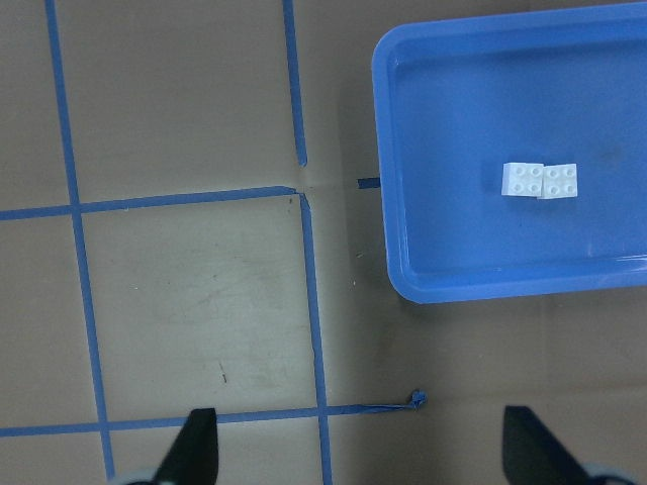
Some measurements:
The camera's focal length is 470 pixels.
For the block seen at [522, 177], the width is 37mm.
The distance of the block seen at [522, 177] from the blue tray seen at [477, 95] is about 94mm.
